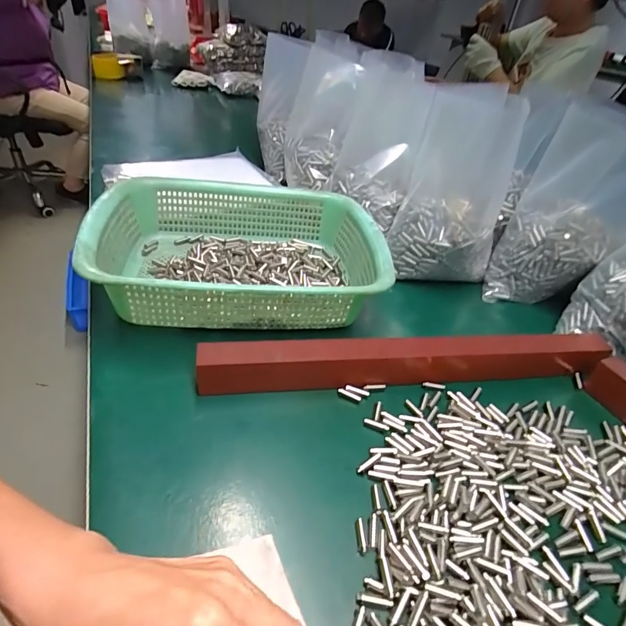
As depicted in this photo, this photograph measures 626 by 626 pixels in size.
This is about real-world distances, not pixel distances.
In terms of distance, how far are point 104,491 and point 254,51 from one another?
1.392 metres

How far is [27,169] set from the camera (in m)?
2.031

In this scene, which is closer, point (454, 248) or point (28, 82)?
point (454, 248)

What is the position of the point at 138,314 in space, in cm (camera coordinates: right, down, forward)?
(-15.9, 0.1, 36.8)

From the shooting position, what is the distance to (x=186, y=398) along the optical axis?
0.338 metres

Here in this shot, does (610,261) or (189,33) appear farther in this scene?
(189,33)

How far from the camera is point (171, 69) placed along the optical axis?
4.454ft

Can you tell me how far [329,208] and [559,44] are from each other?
1079mm

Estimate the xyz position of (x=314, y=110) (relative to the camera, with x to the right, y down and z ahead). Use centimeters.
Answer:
(0.2, -32.2, 63.9)

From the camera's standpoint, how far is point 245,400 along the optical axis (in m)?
0.344

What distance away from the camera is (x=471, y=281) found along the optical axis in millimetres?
523

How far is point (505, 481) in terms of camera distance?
0.306 metres

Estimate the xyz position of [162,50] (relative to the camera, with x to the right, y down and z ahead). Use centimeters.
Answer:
(-48.3, -84.4, 129.1)

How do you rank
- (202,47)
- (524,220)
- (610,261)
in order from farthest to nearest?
(202,47) > (524,220) > (610,261)

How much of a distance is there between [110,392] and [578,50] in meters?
1.352

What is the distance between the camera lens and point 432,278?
0.515 m

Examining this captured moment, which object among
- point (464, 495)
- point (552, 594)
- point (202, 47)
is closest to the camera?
point (552, 594)

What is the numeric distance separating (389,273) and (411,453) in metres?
0.171

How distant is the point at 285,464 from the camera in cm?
30.4

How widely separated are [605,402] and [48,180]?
249.9 cm

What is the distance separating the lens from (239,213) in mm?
519

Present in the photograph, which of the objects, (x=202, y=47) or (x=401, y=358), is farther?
(x=202, y=47)

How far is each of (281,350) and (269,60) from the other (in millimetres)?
571
